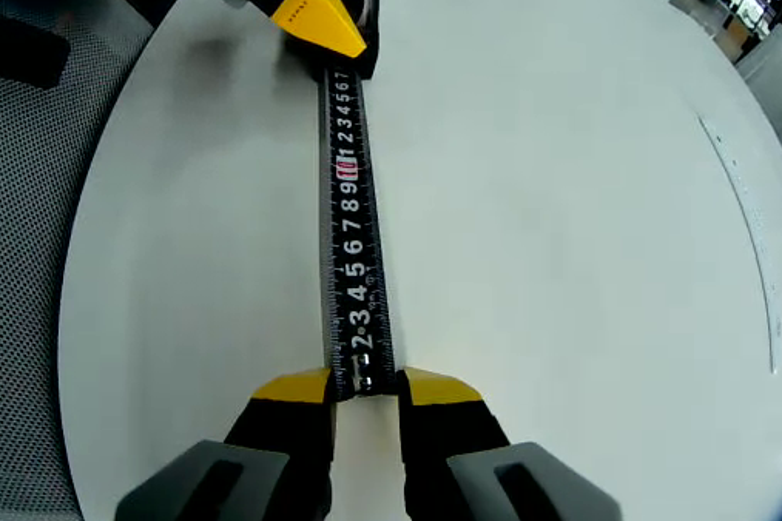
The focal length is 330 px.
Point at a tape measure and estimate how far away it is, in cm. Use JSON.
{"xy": [357, 315], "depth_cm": 12.3}
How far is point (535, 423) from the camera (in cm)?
11.2
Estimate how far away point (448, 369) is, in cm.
12.6
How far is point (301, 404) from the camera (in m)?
0.081
